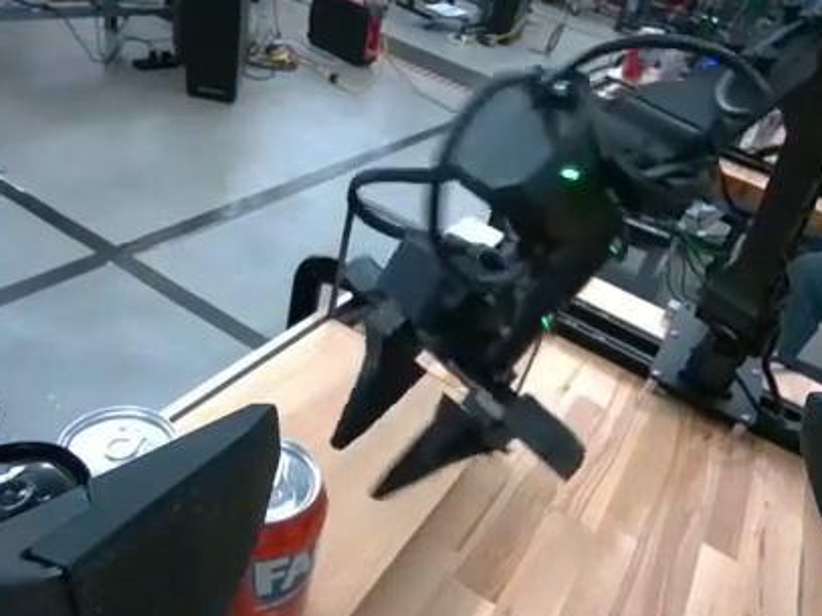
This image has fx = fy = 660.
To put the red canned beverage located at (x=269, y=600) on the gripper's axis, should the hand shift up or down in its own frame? Down.
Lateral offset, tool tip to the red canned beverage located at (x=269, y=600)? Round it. 11cm to the left.
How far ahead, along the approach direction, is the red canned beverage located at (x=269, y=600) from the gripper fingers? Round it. 16cm.
